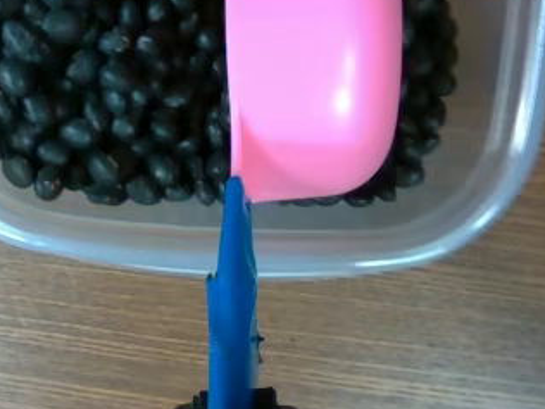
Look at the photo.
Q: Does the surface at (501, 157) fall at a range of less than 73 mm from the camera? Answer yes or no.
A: No
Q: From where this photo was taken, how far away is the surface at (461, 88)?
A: In camera coordinates, the surface at (461, 88) has a depth of 168 mm.
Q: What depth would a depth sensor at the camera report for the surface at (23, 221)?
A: Seen from the camera, the surface at (23, 221) lies at a depth of 138 mm.
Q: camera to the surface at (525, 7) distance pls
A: The camera sees the surface at (525, 7) at a depth of 142 mm.
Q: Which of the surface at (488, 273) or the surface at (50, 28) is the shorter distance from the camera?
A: Looking at the surface at (488, 273) and the surface at (50, 28), what sits nearer the lens is the surface at (50, 28).
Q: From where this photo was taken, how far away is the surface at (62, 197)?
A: Looking through the camera, the surface at (62, 197) is about 151 mm away.
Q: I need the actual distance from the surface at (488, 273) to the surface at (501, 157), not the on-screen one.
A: The direct distance between the surface at (488, 273) and the surface at (501, 157) works out to 91 mm.
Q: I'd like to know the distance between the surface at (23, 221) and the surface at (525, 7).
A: The straight-line distance between the surface at (23, 221) and the surface at (525, 7) is 136 mm.
